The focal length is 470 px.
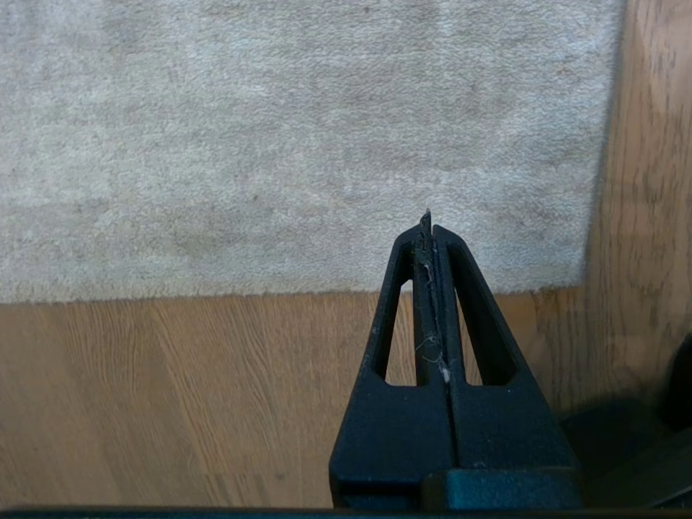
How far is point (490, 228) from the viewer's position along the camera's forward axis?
0.461 metres

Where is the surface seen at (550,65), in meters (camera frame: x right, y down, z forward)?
(0.182, -0.173, 0.400)

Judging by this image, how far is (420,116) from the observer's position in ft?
1.420

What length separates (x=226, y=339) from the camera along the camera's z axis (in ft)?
1.866

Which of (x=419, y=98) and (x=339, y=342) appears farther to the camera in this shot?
(x=339, y=342)

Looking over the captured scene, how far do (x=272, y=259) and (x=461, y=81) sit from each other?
0.262 m

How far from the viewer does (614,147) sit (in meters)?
0.427

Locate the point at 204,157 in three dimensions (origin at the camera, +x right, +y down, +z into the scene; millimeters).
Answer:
(-139, -101, 473)

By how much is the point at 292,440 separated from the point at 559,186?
46.2 cm

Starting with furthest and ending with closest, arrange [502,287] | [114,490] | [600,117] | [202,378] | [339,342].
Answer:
[114,490], [202,378], [339,342], [502,287], [600,117]

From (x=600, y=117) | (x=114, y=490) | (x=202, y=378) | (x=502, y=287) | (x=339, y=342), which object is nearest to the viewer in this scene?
(x=600, y=117)

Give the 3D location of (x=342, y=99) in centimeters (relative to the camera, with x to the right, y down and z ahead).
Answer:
(-0.3, -14.9, 43.5)

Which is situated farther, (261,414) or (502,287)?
(261,414)

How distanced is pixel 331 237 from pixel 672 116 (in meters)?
0.350

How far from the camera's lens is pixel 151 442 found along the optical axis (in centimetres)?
66.6

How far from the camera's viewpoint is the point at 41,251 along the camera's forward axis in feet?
1.790

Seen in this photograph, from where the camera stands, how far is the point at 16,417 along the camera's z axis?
68.7 centimetres

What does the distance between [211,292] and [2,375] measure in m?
0.354

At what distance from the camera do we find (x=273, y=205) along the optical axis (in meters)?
0.485

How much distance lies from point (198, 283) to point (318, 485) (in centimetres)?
34.4

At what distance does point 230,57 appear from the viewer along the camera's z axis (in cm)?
43.2

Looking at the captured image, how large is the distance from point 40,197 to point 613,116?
0.587 metres

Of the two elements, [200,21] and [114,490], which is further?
[114,490]
